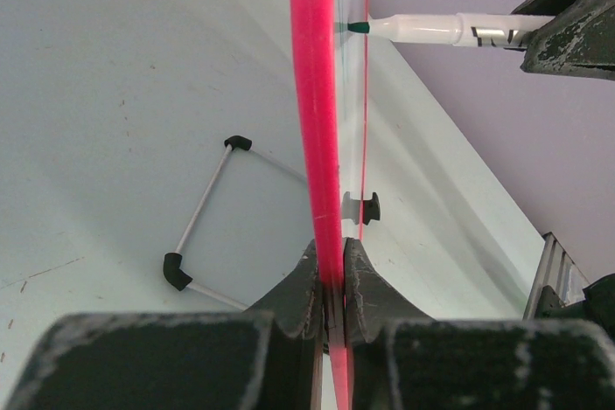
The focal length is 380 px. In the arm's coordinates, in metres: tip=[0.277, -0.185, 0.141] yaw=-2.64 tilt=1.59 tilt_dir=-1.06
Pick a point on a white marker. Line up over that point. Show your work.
White marker: at (468, 30)
Where the gripper would land: (203, 351)
Gap right in the picture: about -0.008 m (measured in the arm's xy plane; from this camera angle, the point appears right of the landing spot)
Gap up in the picture: about 0.035 m
Picture right, in the arm's axes = (cos(yaw), sin(yaw)) = (cos(-2.64), sin(-2.64)) = (-0.877, -0.481)
Picture up, in the arm's axes = (-sin(yaw), cos(yaw)) = (0.481, -0.877)
Move = gap right * picture right + gap up * picture up = -0.008 * (-0.877, -0.481) + 0.035 * (0.481, -0.877) = (0.024, -0.027) m
Target = tip + move = (0.277, -0.185) + (0.024, -0.027) = (0.301, -0.212) m
Distance to move = sqrt(0.024^2 + (-0.027)^2) = 0.036 m
Lined up to begin with (within 0.02 m)? 0.036 >= 0.02, so no
